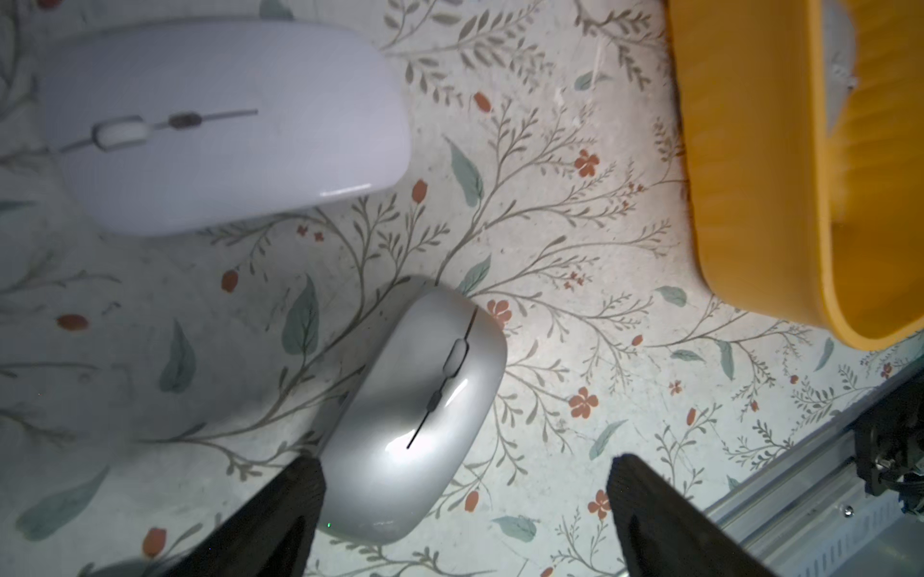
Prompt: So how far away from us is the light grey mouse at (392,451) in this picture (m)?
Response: I'd estimate 0.128 m.

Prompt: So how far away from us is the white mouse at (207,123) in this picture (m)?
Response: I'd estimate 0.099 m.

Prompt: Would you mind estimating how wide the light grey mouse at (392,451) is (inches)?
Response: Just about 2.1 in.

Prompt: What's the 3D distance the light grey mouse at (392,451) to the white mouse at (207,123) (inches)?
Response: ~4.8 in

